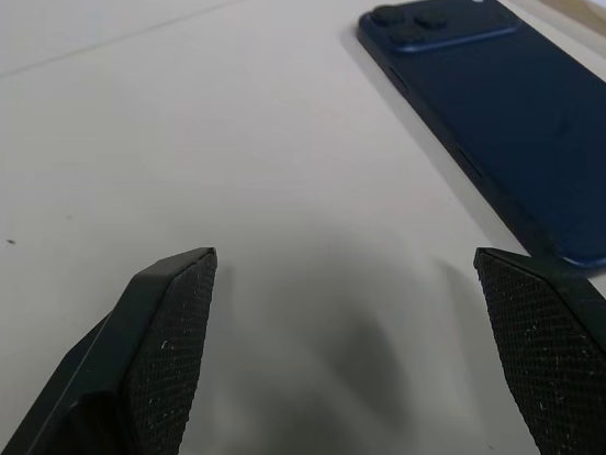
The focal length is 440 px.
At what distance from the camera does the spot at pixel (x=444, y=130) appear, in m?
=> I'd estimate 0.154 m.
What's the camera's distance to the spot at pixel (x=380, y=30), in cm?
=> I'd say 19.3 cm.
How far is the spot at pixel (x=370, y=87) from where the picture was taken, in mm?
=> The spot at pixel (x=370, y=87) sits about 194 mm away.
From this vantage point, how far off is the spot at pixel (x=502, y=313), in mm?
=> 90 mm from the camera.
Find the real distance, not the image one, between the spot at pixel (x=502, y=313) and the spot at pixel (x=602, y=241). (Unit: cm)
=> Around 5.5 cm, point to point.
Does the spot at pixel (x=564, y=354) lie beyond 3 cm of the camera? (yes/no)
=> yes
